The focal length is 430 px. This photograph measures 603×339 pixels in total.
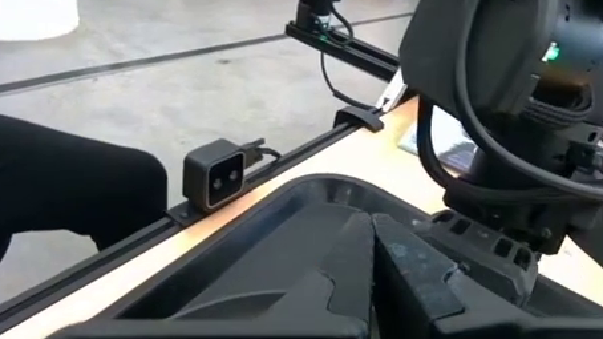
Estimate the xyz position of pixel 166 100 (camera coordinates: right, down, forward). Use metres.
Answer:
(-0.659, -0.341, 2.151)

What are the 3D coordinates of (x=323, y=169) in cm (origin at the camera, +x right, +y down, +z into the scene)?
(2.4, 0.0, 45.4)

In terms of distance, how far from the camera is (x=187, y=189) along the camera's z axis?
0.358 metres

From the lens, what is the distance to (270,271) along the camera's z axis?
12.82 inches

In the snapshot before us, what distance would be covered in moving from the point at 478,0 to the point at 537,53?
0.097ft

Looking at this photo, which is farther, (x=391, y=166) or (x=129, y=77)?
(x=129, y=77)

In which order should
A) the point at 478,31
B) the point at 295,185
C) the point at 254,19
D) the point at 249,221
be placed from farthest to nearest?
the point at 254,19 > the point at 295,185 > the point at 249,221 > the point at 478,31

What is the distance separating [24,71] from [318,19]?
1939 mm

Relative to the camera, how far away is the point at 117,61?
2.388 meters

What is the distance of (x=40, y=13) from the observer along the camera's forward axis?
240.2 centimetres

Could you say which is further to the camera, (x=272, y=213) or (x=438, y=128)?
(x=438, y=128)

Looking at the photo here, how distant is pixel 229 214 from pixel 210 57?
8.037 feet

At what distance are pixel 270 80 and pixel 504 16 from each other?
2467 mm

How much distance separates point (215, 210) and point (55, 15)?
8.638 ft

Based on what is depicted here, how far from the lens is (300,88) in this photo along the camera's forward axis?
8.366 ft

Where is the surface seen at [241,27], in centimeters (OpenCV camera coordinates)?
(-44.7, -106.3, 321.1)

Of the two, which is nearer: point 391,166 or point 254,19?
point 391,166

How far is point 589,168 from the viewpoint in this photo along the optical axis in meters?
0.209

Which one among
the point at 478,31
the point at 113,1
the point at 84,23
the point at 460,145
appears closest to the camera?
the point at 478,31

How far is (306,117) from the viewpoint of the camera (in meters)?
2.269

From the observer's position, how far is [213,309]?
0.282 meters

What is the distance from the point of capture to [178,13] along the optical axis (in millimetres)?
3178

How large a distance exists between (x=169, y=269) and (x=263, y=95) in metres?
2.163
